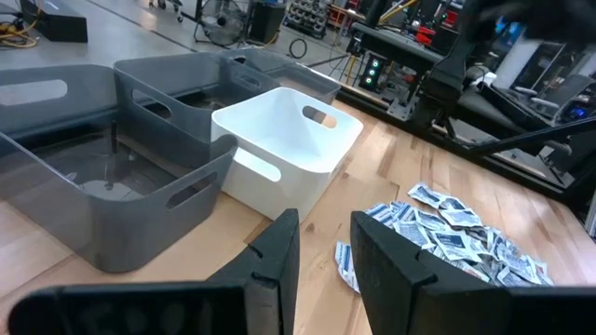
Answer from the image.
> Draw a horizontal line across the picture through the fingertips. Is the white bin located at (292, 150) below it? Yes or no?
No.
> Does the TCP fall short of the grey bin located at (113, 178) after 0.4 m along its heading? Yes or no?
no
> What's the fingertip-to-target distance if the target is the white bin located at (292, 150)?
Distance from the fingertips to the white bin located at (292, 150): 0.372 m.
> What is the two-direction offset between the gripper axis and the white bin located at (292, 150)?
The in-plane displacement from the gripper axis to the white bin located at (292, 150) amounts to 0.024 m to the left and 0.082 m down.
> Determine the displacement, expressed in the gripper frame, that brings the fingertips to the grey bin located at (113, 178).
Measured from the fingertips in gripper coordinates, the grey bin located at (113, 178) lies 0.226 m to the left, 0.073 m down and 0.221 m forward.
